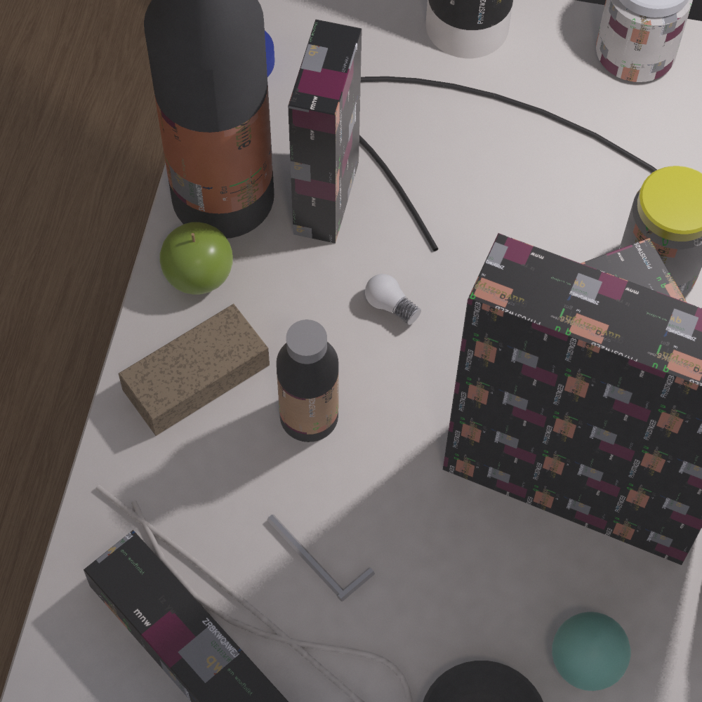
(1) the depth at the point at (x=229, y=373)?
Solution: 1.30 m
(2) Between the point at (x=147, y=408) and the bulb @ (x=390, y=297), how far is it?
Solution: 0.22 m
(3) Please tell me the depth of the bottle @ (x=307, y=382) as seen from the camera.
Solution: 1.22 m
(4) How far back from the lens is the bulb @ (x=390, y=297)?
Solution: 1.34 m
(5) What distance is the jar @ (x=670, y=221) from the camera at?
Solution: 1.28 m
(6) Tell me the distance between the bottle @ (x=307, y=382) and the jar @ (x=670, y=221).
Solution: 0.31 m
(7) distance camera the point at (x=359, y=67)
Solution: 1.30 m
